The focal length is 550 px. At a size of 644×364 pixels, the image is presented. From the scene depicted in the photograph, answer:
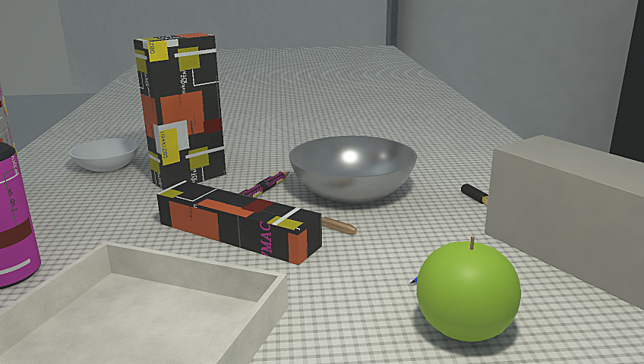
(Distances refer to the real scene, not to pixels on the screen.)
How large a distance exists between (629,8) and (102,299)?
8.286 feet

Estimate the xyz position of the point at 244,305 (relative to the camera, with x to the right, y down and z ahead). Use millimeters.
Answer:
(-65, 104, 466)

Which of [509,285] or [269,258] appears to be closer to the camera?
[509,285]

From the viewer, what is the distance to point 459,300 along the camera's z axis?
0.39m

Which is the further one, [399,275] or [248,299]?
[399,275]

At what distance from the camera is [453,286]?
15.44 inches

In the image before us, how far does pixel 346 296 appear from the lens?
483 mm

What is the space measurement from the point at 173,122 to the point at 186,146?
3.7 cm

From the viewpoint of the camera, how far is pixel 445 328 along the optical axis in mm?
404

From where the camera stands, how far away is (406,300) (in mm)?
475

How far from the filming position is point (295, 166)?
2.106 feet

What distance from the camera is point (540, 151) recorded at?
540 mm

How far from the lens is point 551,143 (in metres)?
0.56

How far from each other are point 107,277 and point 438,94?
86.0 cm

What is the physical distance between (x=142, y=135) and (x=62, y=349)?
0.57 meters

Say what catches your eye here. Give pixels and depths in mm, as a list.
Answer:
- plug (339, 226): 591 mm
- box (181, 108): 686 mm
- bowl (352, 164): 740 mm

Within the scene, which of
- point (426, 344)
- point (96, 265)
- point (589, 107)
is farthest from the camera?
point (589, 107)

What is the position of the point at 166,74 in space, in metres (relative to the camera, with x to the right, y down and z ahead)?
(-0.185, -0.128, 0.661)
